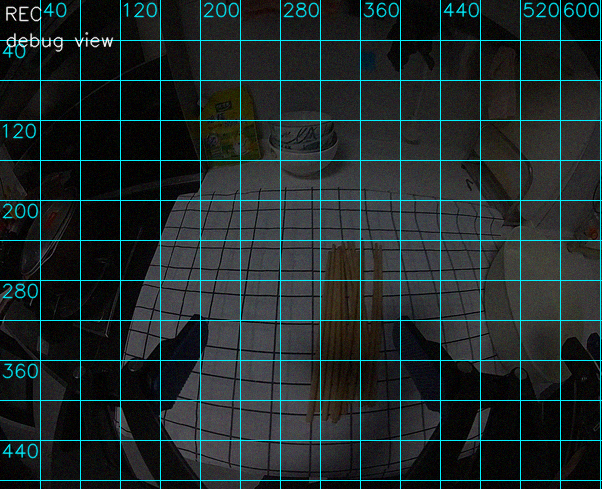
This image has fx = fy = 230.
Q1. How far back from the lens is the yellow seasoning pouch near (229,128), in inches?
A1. The depth is 17.2 inches.

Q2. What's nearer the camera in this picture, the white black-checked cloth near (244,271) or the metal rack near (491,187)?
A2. The white black-checked cloth, it seems.

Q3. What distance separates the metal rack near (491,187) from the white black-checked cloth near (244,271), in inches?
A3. Roughly 24.2 inches in a straight line.

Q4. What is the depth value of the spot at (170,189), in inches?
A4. About 18.3 inches from the camera.

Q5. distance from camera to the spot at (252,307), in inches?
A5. It's roughly 11.9 inches from the lens.

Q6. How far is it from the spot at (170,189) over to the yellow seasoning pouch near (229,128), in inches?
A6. 7.7 inches or so.

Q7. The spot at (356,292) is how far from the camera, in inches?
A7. Roughly 12.0 inches.

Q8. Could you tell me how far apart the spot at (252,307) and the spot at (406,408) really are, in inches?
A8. That's roughly 9.7 inches.

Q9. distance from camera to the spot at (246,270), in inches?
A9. Approximately 13.2 inches.

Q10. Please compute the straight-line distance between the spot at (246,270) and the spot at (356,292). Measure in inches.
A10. roughly 6.4 inches

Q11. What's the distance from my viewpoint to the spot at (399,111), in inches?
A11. The depth is 16.2 inches.

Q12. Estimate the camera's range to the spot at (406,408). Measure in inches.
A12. The depth is 8.5 inches.

